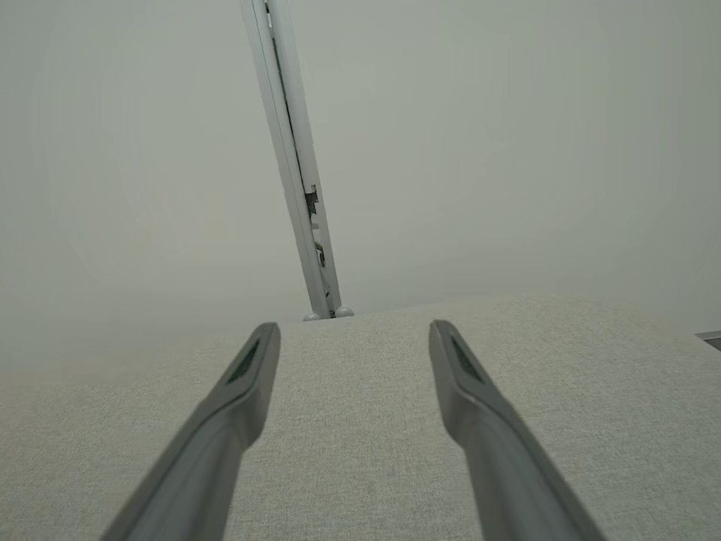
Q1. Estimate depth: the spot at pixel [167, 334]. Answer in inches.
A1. 32.1 inches

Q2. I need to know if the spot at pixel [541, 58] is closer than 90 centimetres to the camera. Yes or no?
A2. yes

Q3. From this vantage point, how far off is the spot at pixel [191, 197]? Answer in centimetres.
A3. 71.6 centimetres

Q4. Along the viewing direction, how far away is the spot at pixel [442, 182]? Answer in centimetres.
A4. 72.5 centimetres

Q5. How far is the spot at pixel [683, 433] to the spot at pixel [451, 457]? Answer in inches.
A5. 6.6 inches

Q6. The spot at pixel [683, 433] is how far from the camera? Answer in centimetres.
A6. 25.5 centimetres

